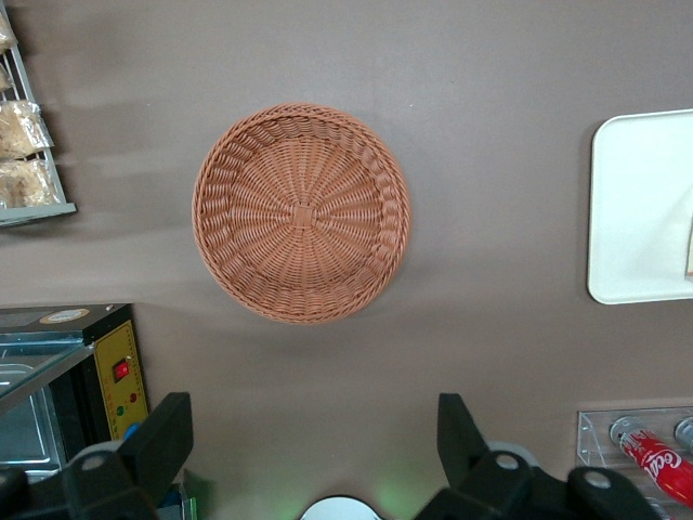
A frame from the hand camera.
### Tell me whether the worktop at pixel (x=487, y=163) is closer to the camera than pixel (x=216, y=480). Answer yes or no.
Yes

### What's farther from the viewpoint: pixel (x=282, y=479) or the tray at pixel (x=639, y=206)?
Pixel (x=282, y=479)

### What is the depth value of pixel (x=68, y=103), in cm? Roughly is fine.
59 cm

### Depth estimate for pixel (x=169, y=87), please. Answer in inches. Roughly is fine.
23 in

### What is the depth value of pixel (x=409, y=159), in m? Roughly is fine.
0.59 m

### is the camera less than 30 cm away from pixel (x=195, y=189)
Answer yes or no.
No

